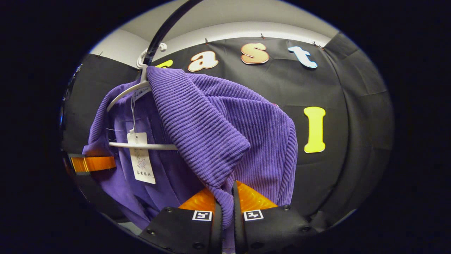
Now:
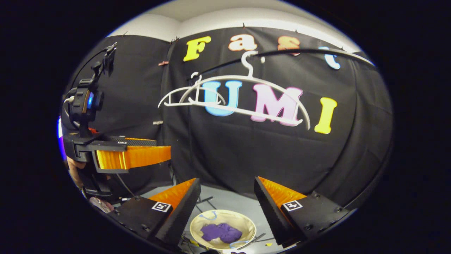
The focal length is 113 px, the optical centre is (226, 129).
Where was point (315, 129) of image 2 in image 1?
[306, 150]
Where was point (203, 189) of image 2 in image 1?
hidden
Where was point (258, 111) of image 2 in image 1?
hidden
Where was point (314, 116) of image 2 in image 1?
[302, 134]
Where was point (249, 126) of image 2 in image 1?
hidden
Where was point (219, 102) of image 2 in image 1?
hidden
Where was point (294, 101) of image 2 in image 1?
hidden
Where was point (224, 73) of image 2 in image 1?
hidden
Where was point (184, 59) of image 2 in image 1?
hidden
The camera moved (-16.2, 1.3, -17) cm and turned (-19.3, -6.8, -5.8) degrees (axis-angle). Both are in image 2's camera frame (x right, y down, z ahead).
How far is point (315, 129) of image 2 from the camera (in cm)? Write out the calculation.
In image 1: (306, 150)
Lens distortion: too large to triangulate
Depth by eye ≈ 63.4 cm
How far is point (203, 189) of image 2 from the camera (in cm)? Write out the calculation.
In image 1: hidden, so can't triangulate
Depth by eye ≈ 102.6 cm
